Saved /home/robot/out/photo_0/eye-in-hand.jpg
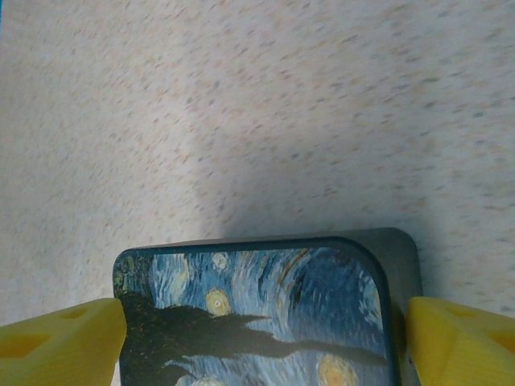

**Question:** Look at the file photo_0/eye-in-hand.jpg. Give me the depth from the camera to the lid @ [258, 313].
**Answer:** 10.7 cm

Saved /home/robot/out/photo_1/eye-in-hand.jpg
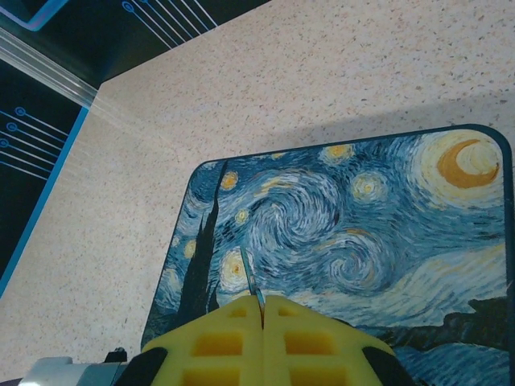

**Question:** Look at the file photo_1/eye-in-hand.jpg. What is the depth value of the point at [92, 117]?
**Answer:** 63.0 cm

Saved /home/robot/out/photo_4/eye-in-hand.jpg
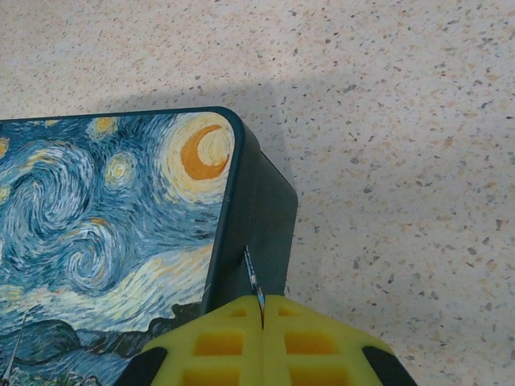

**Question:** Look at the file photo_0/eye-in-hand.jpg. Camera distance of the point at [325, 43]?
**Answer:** 17.2 cm

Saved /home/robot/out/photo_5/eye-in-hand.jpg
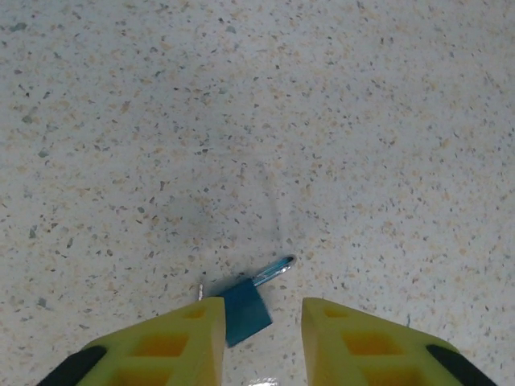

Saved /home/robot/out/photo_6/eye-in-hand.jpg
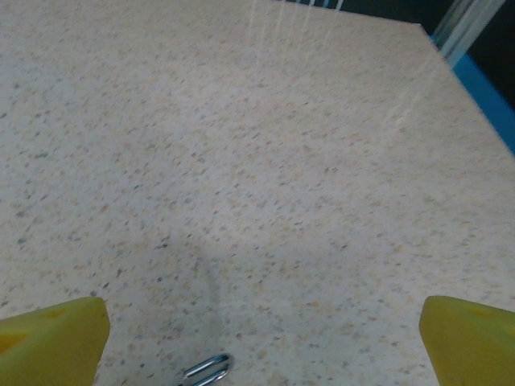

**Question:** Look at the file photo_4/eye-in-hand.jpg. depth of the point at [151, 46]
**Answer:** 25.5 cm

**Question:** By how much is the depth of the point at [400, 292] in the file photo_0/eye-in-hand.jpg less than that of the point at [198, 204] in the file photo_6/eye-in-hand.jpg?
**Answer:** 10.3 cm

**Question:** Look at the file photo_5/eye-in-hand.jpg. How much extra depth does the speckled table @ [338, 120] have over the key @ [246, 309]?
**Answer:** 3.0 cm

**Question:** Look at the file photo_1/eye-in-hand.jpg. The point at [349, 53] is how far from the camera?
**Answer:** 27.7 cm

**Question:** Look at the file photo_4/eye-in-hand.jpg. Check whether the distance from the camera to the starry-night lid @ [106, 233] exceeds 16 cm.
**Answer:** nope

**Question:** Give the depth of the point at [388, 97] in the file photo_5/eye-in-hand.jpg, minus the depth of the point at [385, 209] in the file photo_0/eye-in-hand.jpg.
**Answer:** 3.7 cm

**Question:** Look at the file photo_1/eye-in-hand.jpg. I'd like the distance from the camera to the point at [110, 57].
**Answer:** 59.4 cm

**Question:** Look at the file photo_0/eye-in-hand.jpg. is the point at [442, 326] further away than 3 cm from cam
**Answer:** yep

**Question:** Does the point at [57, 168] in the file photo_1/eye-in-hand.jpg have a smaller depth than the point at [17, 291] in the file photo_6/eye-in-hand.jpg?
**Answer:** nope

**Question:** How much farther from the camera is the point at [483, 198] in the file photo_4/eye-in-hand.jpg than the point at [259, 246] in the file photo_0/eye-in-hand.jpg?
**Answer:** 2.8 cm

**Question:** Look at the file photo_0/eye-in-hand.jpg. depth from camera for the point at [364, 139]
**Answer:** 16.0 cm

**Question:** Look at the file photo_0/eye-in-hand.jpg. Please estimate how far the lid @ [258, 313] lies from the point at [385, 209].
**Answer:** 8.5 cm

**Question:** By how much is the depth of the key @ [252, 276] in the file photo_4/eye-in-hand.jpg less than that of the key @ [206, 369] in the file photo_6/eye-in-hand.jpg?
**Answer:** 5.2 cm

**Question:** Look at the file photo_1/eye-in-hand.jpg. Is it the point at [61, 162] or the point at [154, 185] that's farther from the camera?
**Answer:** the point at [61, 162]

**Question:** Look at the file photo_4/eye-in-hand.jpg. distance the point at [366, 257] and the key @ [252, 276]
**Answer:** 7.2 cm

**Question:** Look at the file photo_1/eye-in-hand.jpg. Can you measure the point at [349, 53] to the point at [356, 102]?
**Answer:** 5.5 cm

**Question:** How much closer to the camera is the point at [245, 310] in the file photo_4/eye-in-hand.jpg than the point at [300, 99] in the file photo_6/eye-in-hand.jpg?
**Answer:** 20.5 cm

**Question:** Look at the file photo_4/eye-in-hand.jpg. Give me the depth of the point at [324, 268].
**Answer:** 15.3 cm

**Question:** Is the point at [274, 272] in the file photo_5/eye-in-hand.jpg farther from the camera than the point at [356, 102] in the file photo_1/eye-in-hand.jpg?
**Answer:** nope

